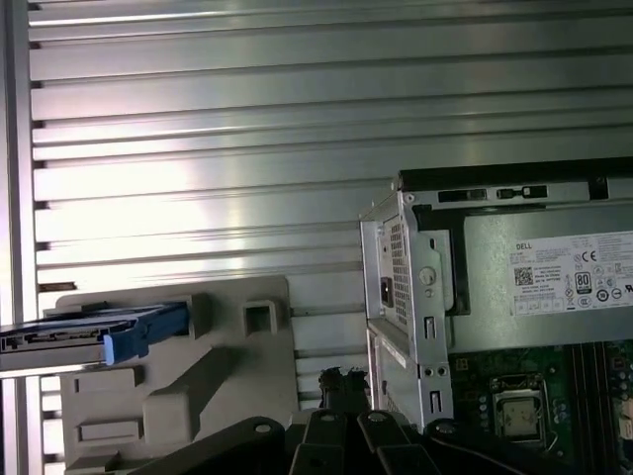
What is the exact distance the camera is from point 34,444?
1.189 ft

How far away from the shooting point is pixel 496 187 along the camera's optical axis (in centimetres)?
21.2

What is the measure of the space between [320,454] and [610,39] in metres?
0.493

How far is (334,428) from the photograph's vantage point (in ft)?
0.348

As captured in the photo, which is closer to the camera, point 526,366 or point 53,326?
point 53,326

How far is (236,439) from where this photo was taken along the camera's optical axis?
99 millimetres

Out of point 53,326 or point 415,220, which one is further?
point 53,326

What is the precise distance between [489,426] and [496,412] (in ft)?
0.046

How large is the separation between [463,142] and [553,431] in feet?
0.927

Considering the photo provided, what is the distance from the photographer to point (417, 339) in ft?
0.663

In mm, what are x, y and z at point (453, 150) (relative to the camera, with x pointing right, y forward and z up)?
(135, 383, 90)

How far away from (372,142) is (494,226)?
19.1cm

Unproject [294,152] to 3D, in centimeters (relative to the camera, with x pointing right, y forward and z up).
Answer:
(-2.1, 38.1, 8.7)

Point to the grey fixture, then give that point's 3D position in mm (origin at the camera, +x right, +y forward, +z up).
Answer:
[208,386], at (-80, 287, -106)

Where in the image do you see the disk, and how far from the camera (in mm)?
(89, 332), 218 mm

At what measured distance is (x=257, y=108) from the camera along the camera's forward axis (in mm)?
383

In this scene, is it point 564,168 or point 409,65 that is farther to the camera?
point 409,65

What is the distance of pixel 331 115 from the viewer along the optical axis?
0.383 meters

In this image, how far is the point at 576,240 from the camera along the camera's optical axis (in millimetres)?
221
